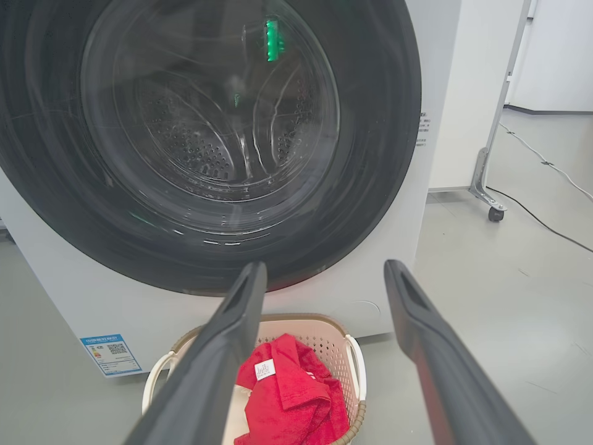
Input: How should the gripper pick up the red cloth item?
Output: Pinch a raised fold of the fabric and lift it slowly so it doesn't snag on the rim.
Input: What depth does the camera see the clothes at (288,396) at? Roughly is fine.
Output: ~42cm
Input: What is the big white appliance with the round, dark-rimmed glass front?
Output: A washing machine
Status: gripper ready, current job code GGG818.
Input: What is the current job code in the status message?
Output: GGG818
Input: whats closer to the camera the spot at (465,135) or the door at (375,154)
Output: the door at (375,154)
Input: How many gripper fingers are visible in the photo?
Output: Two
